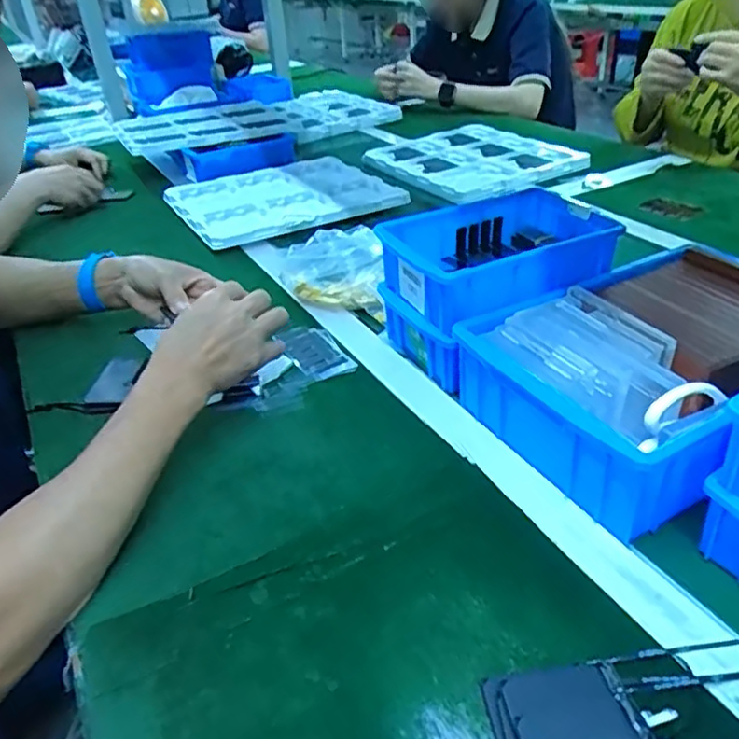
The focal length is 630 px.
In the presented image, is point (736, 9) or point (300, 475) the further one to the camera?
point (736, 9)

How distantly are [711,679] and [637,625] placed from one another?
4.7cm

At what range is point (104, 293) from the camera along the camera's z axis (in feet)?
2.288

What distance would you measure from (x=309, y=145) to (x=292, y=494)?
1128 millimetres

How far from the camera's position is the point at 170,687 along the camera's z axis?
36.1 centimetres

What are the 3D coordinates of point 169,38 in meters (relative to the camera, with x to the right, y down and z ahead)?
(-0.569, -0.941, 1.809)

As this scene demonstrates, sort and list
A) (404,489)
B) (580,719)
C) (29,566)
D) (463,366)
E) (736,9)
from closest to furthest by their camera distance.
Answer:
1. (580,719)
2. (29,566)
3. (404,489)
4. (463,366)
5. (736,9)

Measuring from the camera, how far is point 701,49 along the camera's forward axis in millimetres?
1043

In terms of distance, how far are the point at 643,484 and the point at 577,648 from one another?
0.351 ft

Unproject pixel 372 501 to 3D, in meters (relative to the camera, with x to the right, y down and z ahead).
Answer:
(0.003, 0.098, 0.471)

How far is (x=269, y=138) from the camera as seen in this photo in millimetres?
1280

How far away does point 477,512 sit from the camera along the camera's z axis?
459 millimetres

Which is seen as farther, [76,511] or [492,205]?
[492,205]

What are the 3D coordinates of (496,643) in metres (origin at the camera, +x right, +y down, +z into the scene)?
(0.075, 0.161, 0.371)

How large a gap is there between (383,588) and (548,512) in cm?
13.3

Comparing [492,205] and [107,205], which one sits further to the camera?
[107,205]

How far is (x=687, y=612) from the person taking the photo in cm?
38.1

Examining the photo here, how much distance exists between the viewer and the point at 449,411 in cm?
59.5

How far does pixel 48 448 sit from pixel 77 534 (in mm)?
236

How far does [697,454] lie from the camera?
40.5cm

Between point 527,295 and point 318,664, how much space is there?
1.139ft

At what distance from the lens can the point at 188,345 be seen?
500 mm

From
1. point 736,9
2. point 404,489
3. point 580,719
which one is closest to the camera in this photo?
point 580,719
